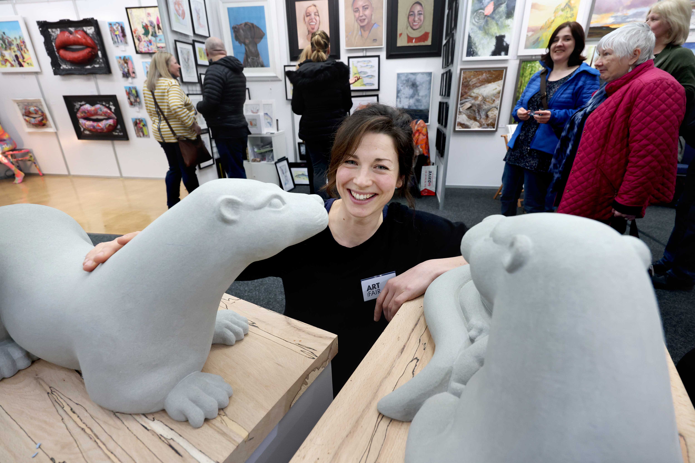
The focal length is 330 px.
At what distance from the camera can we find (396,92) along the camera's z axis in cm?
424

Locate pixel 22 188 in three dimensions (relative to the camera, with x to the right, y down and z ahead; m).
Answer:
(-4.44, -0.59, 4.53)

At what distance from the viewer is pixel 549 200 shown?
2.27m

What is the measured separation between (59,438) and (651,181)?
91.1 inches

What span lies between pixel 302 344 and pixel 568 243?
0.73 metres

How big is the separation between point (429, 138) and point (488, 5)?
155 centimetres

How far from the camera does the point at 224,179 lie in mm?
646

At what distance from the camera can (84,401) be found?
2.40ft

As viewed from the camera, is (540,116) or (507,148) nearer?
(540,116)

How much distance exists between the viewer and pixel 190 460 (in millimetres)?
611

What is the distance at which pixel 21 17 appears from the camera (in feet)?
14.3

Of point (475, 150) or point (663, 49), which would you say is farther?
point (475, 150)

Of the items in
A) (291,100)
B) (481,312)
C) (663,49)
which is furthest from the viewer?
(291,100)

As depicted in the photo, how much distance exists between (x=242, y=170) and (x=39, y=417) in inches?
117

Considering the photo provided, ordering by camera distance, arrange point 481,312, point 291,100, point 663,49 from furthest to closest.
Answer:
point 291,100 > point 663,49 > point 481,312

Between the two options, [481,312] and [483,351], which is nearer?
[483,351]

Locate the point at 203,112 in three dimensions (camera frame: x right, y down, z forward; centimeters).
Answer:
(-129, -107, 296)

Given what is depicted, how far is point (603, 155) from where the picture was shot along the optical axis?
168 centimetres

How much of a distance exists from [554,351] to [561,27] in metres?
2.60

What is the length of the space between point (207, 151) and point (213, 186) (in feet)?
9.26

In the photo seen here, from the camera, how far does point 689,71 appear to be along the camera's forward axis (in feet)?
5.84

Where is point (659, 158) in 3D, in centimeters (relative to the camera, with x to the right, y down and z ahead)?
(145, -34, 154)

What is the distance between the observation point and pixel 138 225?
3418mm
